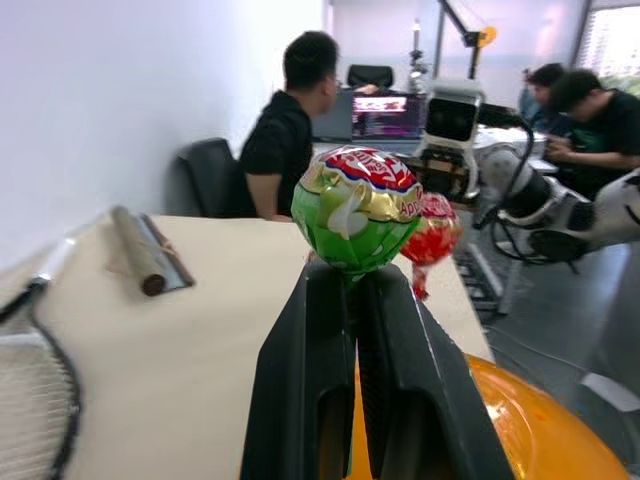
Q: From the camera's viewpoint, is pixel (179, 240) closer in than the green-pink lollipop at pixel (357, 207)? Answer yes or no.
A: No
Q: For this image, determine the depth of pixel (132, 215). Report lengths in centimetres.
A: About 85.0 cm.
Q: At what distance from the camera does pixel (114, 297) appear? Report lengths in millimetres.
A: 583 mm.
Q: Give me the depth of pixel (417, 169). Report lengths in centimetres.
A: The camera is 36.4 cm from pixel (417, 169).
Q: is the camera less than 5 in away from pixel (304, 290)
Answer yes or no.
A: Yes
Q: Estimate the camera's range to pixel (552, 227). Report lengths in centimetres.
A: Depth: 45.1 cm.
